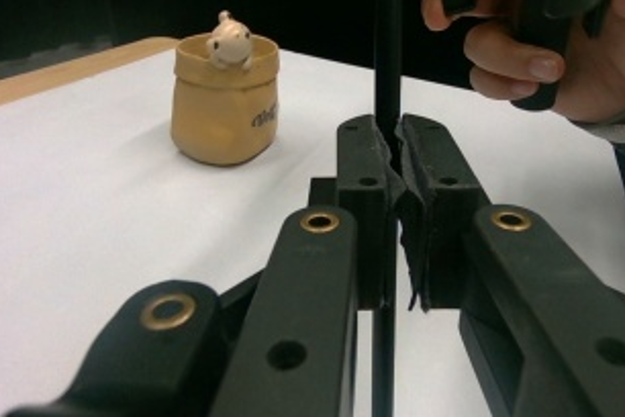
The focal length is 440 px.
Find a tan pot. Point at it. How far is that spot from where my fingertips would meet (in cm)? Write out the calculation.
Where the fingertips would meet: pixel (397, 197), depth ≈ 11.2 cm
Tan pot: pixel (225, 105), depth ≈ 30.3 cm
Forward = object depth − fingertip depth = 30.3 − 11.2 = 19.1 cm
Right of the fingertips ≈ -9.9 cm
Down from the fingertips ≈ -5.1 cm
Distance = √(forward² + right² + down²) = √(19.1² + (-9.9)² + (-5.1)²) = 22.1 cm
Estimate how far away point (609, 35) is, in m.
0.21
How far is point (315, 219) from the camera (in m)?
0.07
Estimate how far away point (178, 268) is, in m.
0.23
